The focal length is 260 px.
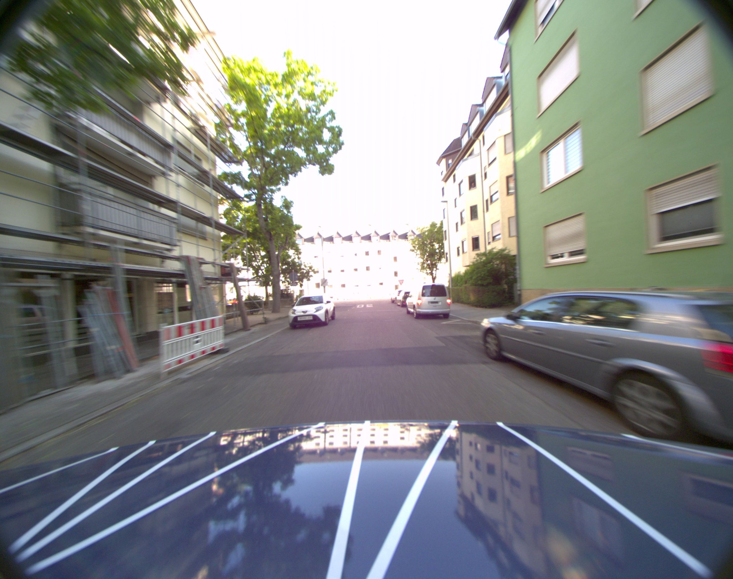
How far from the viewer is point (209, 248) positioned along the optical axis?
13.0 m

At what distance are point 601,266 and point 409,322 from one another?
728cm

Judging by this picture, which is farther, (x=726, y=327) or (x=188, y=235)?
(x=188, y=235)

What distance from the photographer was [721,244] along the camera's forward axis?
16.8 ft

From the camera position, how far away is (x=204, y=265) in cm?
1122

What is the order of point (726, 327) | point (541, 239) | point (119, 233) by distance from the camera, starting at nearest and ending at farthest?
point (726, 327) → point (119, 233) → point (541, 239)

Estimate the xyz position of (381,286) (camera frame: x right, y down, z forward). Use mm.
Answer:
(2721, -1175, 52618)

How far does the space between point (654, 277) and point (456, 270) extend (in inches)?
927

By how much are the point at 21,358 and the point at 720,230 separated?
1319cm

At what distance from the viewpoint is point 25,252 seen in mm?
5997

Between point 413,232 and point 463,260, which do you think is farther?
point 413,232

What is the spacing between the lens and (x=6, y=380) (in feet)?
13.1

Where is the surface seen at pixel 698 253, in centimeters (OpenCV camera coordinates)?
(699, -83, 544)

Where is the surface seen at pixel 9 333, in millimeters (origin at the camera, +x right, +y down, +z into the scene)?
(-5945, 685, 4272)

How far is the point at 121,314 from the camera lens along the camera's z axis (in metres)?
6.02

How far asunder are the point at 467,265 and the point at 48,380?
24.4m

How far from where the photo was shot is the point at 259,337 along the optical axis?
1068cm

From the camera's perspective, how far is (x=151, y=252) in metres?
9.18

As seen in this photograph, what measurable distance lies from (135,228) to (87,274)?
8.27ft

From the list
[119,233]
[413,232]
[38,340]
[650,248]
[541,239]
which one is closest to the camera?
[38,340]

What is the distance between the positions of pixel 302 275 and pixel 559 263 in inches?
951

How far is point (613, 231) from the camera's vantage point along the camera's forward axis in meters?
7.29
